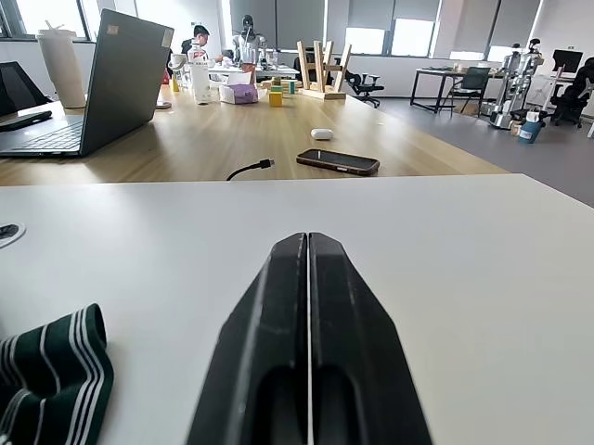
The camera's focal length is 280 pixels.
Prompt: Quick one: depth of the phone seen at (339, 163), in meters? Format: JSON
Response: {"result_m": 0.518}

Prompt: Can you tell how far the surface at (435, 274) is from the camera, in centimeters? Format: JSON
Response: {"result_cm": 25.2}

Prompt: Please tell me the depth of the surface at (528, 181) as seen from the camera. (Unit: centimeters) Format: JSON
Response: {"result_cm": 46.4}

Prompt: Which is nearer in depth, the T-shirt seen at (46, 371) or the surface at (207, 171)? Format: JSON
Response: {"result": "T-shirt seen at (46, 371)"}

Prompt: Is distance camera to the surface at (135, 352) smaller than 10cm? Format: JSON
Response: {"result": false}

